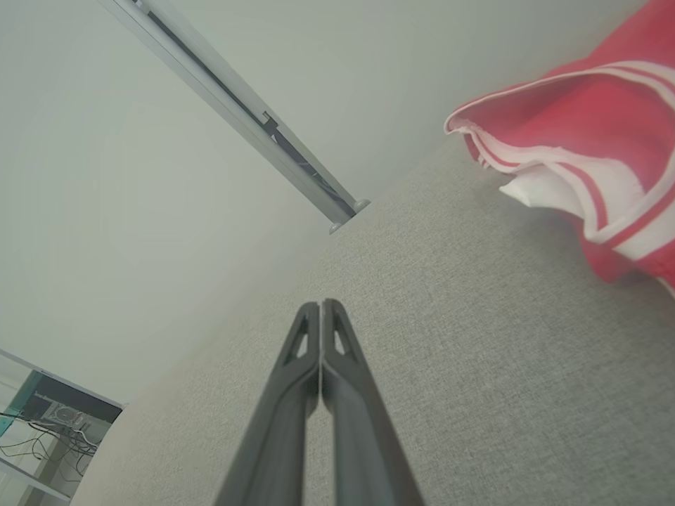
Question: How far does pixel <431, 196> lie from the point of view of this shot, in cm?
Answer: 33.2 centimeters

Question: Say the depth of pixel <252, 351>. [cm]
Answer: 37.5 centimeters

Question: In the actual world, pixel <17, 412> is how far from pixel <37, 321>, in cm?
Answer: 55.9 centimeters

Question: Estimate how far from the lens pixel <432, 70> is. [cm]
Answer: 64.6 centimeters

